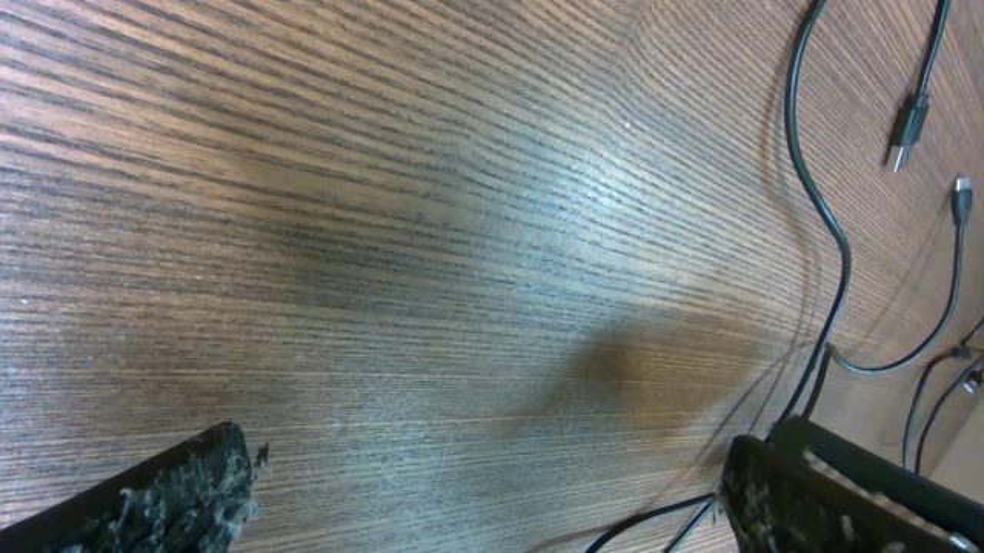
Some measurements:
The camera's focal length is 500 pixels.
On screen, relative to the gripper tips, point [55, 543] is lower.
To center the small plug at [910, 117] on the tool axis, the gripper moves 18.7 centimetres right and 4.0 centimetres up.
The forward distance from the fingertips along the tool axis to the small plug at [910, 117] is 16.0 centimetres.
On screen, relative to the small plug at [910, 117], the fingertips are lower.
